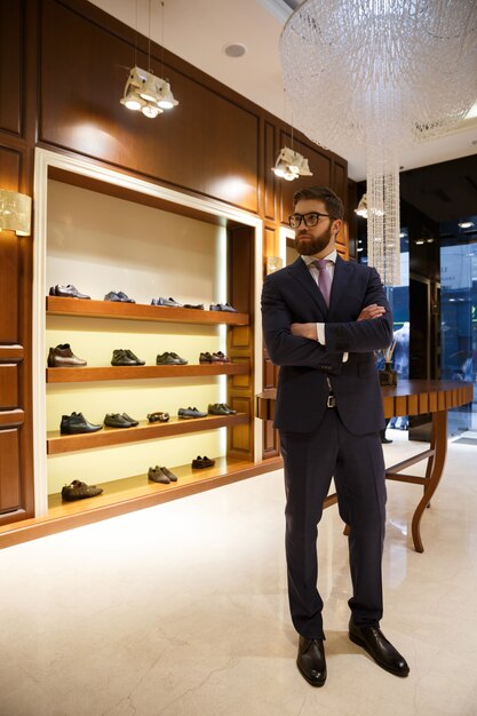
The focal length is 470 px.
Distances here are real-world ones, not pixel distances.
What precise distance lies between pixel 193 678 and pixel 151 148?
3636 millimetres

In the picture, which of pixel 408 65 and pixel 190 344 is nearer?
pixel 408 65

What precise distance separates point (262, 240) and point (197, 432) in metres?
2.10

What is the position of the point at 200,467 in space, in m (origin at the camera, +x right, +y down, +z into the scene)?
(-0.35, 1.03, 4.44)

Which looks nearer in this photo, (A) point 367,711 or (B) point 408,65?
(A) point 367,711

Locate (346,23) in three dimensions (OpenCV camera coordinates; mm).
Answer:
(539, -1678, 2371)

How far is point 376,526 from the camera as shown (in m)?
1.73

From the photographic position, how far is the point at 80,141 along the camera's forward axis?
335cm

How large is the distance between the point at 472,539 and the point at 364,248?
5204mm

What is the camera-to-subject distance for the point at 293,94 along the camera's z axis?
2.92 m

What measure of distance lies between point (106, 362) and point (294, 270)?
2.68 m

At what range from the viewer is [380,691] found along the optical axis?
1534 millimetres

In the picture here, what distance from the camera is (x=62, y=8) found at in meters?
3.24

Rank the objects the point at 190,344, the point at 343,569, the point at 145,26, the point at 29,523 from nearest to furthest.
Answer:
the point at 343,569 < the point at 29,523 < the point at 145,26 < the point at 190,344

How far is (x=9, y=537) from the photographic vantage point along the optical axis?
2.83 meters

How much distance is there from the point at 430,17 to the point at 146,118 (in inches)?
89.6

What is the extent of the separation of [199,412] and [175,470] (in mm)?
605

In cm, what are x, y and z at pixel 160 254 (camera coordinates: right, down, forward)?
(-74, -99, 450)

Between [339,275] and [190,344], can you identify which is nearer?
[339,275]

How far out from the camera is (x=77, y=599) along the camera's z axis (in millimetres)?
2172

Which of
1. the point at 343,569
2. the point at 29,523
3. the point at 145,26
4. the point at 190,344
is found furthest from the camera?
the point at 190,344

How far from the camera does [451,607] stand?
6.79ft

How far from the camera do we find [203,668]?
1.66m
